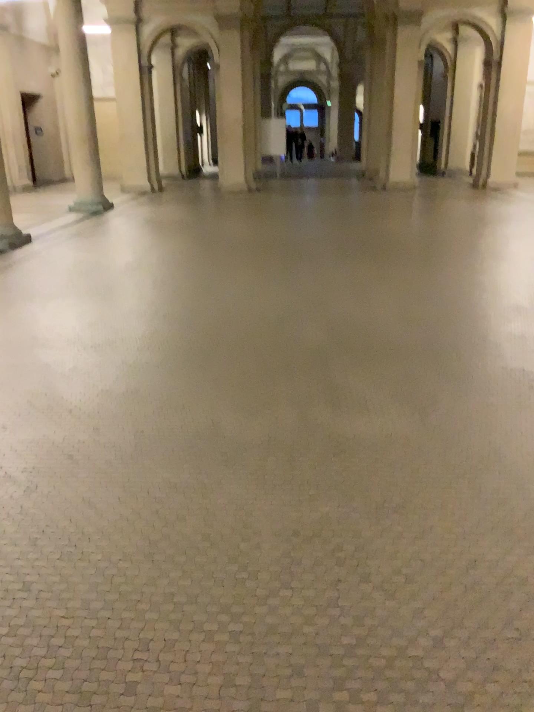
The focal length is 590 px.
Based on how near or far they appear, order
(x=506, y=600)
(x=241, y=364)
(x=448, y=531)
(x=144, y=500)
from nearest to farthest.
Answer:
(x=506, y=600) < (x=448, y=531) < (x=144, y=500) < (x=241, y=364)

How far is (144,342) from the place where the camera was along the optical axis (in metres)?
4.33

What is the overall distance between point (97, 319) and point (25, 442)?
2.02 m

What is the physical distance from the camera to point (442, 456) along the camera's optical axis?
2771 mm

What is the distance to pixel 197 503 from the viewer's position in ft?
8.07

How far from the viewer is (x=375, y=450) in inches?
111

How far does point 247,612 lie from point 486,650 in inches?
28.9

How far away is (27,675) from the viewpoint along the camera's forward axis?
1.70 m

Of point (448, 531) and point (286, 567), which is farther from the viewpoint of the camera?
point (448, 531)

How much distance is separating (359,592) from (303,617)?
0.72 feet

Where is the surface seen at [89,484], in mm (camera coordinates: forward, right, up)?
(2607, -781, -600)

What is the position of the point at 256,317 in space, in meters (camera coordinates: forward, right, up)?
(4.82, -0.08, 0.25)

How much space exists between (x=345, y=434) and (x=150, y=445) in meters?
0.98

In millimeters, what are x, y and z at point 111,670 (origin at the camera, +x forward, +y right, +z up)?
(1708, -447, -932)

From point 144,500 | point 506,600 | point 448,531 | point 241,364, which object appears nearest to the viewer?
point 506,600

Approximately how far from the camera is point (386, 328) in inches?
178

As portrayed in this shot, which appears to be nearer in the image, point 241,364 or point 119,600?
point 119,600

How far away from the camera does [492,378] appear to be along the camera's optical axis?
360cm

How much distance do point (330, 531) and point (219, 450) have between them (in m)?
0.77

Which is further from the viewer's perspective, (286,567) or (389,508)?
(389,508)

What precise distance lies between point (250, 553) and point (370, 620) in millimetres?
501

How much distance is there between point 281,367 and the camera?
383 centimetres

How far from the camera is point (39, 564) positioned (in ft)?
6.99
